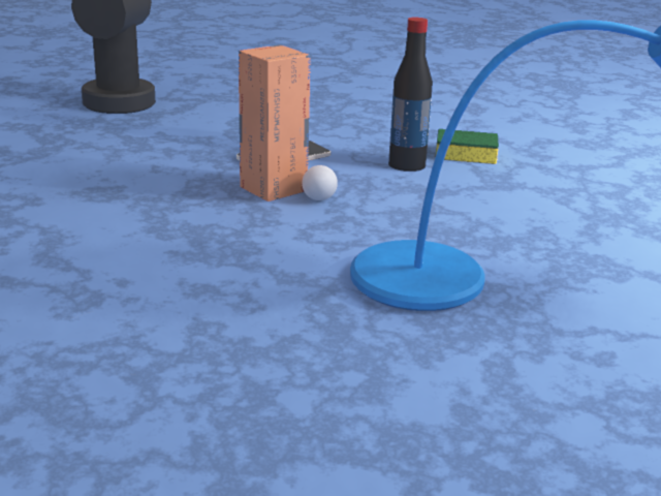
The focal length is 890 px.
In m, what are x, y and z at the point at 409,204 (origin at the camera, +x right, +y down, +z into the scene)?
(0.114, -0.063, 1.279)

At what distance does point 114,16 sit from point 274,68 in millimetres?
480

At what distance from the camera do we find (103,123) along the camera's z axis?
1.558 meters

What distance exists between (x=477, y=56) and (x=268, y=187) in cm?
104.1

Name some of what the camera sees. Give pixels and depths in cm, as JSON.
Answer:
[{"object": "ball", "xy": [319, 183], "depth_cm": 124.7}, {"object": "box", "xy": [274, 120], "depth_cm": 122.2}, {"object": "bottle", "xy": [411, 102], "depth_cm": 135.0}, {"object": "sponge", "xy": [471, 147], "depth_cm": 143.6}]

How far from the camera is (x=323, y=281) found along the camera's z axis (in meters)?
1.055

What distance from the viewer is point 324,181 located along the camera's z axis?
4.094ft

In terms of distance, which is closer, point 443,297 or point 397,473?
point 397,473

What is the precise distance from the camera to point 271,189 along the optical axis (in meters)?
1.263

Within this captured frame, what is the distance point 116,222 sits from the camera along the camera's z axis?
1187 mm

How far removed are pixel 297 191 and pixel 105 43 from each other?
52.4cm

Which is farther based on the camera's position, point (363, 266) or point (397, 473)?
point (363, 266)

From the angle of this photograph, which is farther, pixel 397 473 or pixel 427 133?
pixel 427 133

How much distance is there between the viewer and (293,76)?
1217 mm

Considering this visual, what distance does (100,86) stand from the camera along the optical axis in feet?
5.318

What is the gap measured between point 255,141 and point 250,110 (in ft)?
0.142

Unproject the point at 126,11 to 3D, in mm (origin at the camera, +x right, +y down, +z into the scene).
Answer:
(-346, -401, 1532)

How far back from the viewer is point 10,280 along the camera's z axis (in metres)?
1.034
